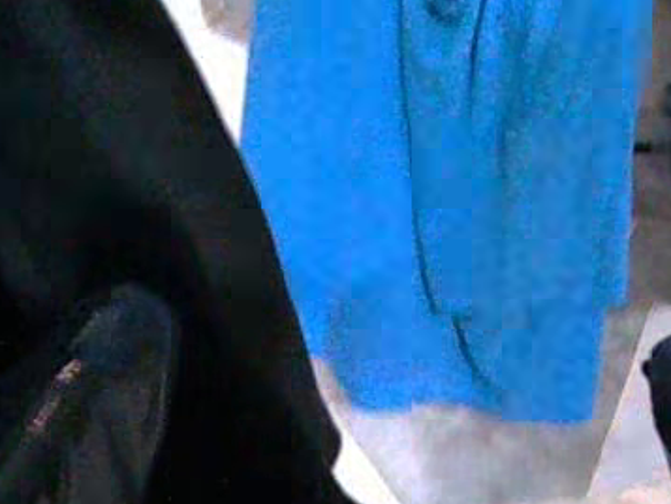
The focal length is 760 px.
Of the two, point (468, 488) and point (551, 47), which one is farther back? point (468, 488)
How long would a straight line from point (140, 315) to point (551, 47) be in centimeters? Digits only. 51.7
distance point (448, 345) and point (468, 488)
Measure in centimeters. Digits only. 15.2
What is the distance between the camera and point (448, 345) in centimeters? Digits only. 75.7
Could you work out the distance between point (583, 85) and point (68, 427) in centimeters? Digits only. 55.1
